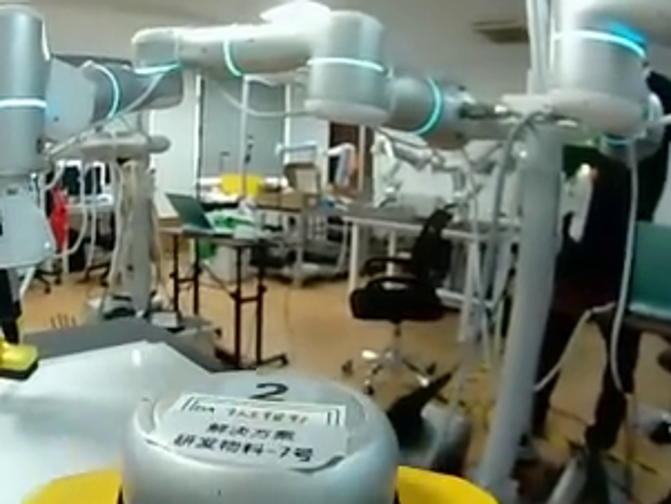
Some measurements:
Query: Guess how far the point at [319, 76] is from the lens. Give it in inches.
Result: 28
Query: Guess how far the point at [536, 3] is from the lens. Give it in inches.
Result: 35
Query: Guess how far the point at [464, 141] is from the lens. Give it in inches.
Result: 40
Query: Guess how far the point at [355, 219] is from the lens. Give it in inches.
Result: 142
Query: Guess how far the point at [411, 224] is from the lens. Give it in inches.
Result: 131
Query: Guess how far the point at [206, 101] is from the lens. Give it in inches.
Result: 189
